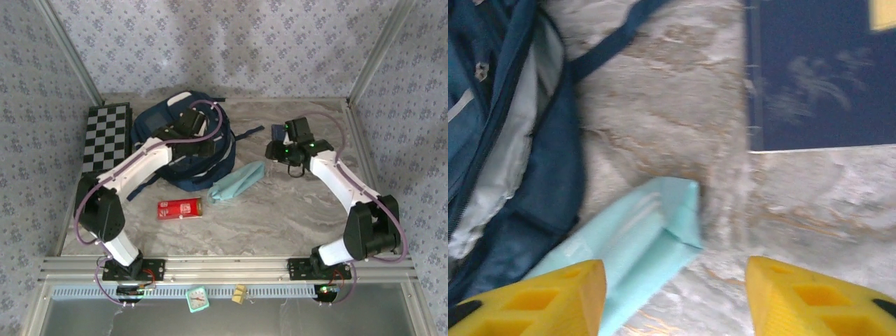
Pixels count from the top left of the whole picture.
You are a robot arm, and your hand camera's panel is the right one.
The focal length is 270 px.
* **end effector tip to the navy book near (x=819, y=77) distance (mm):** 176
